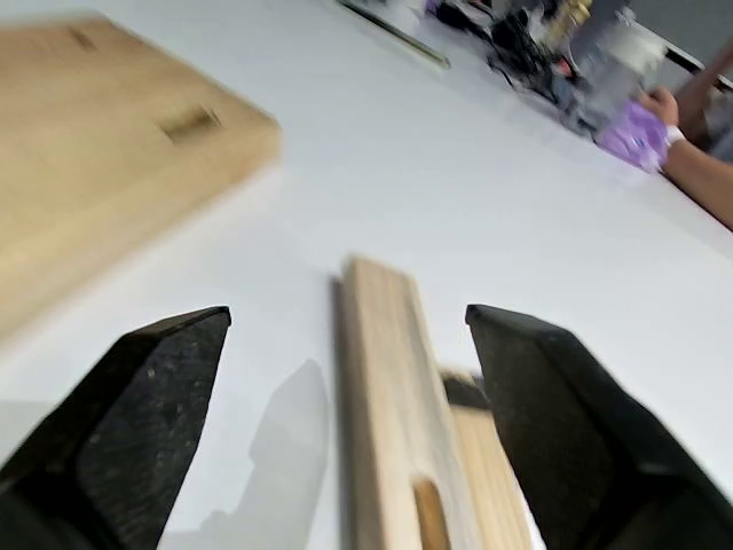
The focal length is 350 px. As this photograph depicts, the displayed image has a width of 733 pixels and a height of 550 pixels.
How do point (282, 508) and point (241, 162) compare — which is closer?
point (282, 508)

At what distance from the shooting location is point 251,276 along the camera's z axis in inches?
5.63

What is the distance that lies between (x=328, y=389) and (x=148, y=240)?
9.0cm

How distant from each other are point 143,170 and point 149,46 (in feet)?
0.35

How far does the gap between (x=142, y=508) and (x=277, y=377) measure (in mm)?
62

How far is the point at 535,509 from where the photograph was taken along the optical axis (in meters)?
0.07

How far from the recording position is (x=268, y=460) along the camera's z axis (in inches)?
4.20

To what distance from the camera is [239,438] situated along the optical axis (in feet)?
0.35

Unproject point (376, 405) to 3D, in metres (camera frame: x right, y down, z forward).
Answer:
(0.005, 0.035, 0.111)

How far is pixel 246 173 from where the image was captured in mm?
176

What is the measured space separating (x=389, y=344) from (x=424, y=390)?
20 millimetres

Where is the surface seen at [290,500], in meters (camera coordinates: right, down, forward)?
(-0.021, 0.060, 0.103)

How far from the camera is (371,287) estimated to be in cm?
14.1

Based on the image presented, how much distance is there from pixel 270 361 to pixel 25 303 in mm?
75

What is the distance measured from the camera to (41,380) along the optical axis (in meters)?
0.10

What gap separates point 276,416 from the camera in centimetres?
11.5

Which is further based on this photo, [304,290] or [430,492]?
[304,290]

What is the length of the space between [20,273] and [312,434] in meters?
0.10

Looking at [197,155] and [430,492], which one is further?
[197,155]

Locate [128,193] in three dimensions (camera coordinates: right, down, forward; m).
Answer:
(-0.086, -0.038, 0.130)

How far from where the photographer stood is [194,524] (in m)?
0.09
